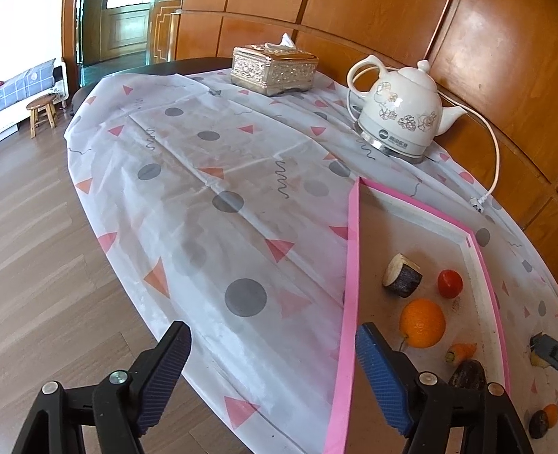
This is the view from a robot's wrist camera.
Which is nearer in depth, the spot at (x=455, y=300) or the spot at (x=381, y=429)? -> I'd say the spot at (x=381, y=429).
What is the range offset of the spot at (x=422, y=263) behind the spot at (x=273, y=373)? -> The spot at (x=422, y=263) is farther by 0.099 m.
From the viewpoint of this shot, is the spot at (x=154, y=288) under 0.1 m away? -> no
